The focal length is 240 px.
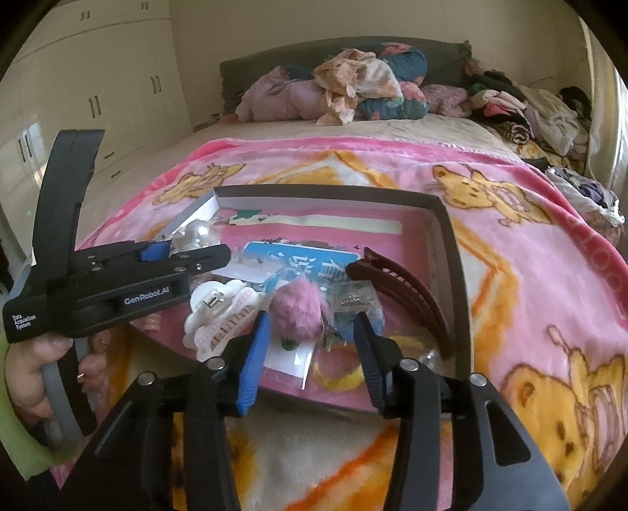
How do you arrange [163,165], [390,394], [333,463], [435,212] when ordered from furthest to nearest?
[163,165], [435,212], [333,463], [390,394]

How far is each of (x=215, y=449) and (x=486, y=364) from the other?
16.4 centimetres

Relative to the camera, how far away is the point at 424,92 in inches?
42.64

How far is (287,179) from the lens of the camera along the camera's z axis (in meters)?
0.394

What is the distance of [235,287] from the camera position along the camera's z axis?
0.550ft

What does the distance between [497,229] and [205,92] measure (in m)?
2.828

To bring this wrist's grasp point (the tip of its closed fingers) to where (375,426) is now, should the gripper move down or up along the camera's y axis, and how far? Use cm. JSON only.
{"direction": "down", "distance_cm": 6.1}

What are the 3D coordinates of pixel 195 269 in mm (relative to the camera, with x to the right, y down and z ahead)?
(-77, 8, 147)

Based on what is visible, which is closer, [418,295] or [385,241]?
[418,295]

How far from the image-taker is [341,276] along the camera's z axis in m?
0.206

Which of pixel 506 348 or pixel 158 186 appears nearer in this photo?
pixel 506 348

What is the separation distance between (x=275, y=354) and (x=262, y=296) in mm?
48

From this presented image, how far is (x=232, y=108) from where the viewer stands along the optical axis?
1838 mm

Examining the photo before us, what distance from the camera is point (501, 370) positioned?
4.44 inches

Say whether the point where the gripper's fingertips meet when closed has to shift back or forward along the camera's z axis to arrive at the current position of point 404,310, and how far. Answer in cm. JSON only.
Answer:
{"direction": "forward", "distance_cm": 3.5}

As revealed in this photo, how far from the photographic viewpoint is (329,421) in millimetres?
118

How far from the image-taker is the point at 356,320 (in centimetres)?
11.1

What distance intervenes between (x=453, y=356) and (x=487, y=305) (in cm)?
7.6

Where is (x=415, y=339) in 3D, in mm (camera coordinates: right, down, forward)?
(65, 51, 137)

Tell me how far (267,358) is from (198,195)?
37.1 cm

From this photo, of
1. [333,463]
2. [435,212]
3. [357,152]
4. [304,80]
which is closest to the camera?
[333,463]

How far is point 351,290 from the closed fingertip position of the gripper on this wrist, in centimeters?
3.6

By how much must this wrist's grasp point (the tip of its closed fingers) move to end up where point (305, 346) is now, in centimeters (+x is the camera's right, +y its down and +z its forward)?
(-0.5, 1.7, 1.1)

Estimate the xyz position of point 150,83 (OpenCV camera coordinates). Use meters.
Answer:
(-1.692, -1.817, 1.572)

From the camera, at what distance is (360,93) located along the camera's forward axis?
85.2 centimetres

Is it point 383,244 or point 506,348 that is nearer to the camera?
point 506,348

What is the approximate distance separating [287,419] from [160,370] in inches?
4.26
